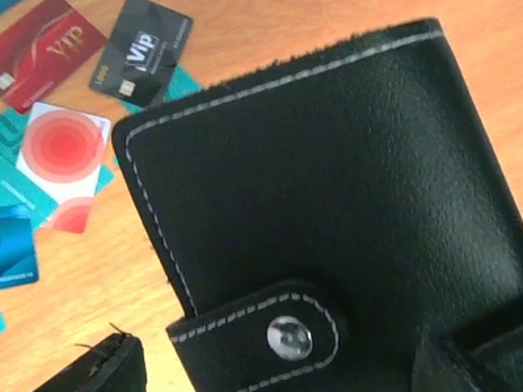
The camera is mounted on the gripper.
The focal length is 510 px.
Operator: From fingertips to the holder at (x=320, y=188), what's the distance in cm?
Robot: 3.4
